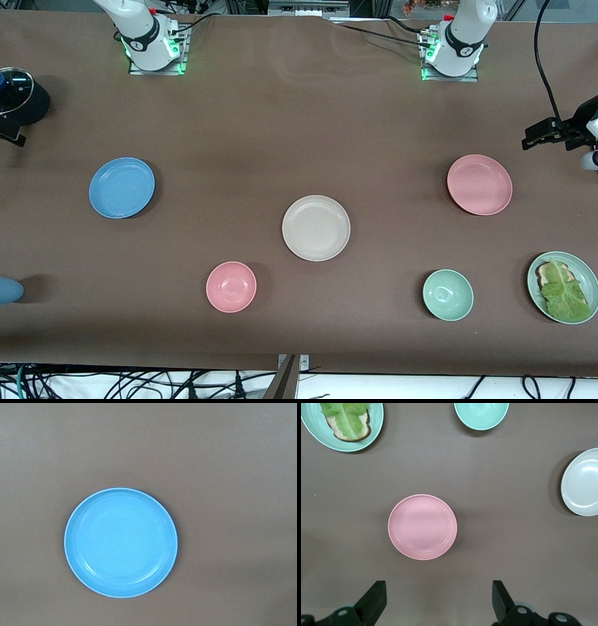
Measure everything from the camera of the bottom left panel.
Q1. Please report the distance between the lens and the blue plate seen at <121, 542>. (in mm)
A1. Approx. 562 millimeters.

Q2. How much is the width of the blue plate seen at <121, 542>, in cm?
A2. Approx. 20.2 centimeters.

